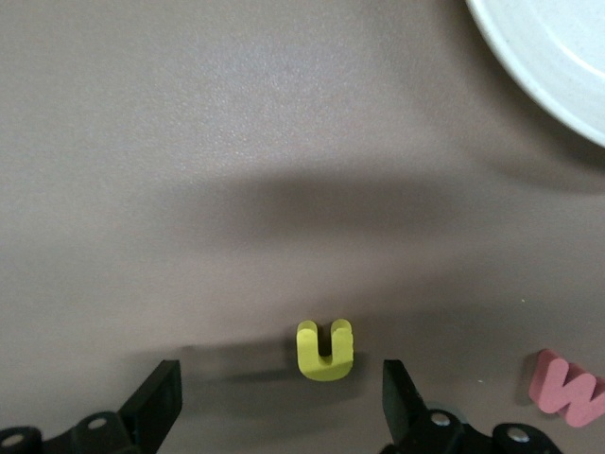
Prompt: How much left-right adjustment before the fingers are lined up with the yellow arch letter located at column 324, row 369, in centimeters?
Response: right: 1.8 centimeters

